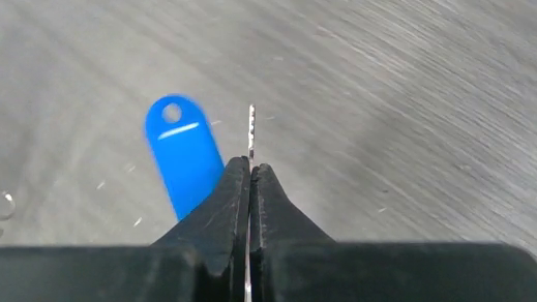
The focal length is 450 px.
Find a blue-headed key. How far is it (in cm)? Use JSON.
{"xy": [183, 147], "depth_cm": 14.4}
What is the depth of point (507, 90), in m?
0.232
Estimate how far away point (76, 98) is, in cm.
29.6
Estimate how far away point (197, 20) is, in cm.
28.0
